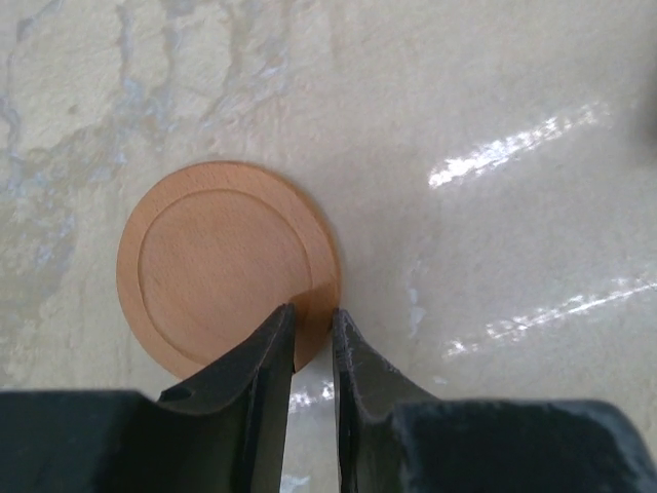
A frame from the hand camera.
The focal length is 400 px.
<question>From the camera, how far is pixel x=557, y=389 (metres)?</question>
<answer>Approximately 0.148 metres.</answer>
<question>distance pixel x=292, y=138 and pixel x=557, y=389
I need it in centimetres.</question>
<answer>Approximately 13.7 centimetres.</answer>
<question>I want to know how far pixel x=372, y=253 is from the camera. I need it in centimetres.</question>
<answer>Approximately 15.1 centimetres.</answer>
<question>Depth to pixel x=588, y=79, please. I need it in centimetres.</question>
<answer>Approximately 13.4 centimetres.</answer>
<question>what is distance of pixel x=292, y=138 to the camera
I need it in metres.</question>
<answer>Approximately 0.149 metres.</answer>
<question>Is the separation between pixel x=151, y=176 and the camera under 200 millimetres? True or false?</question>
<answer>True.</answer>
